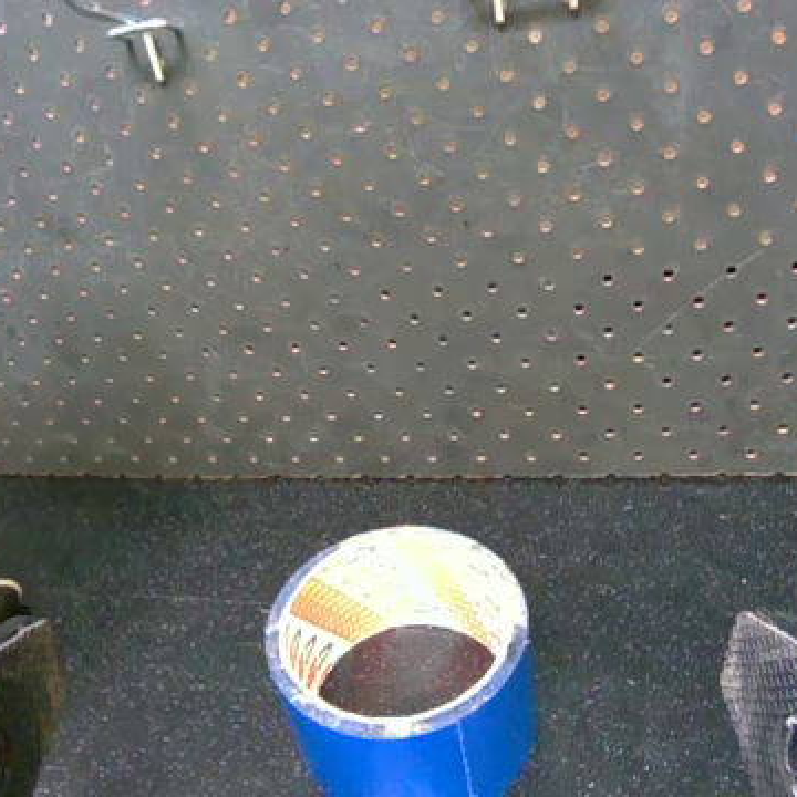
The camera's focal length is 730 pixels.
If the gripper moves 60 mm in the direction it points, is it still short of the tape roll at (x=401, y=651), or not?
Yes
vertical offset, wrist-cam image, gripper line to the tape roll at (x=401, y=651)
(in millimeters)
Down: 153 mm
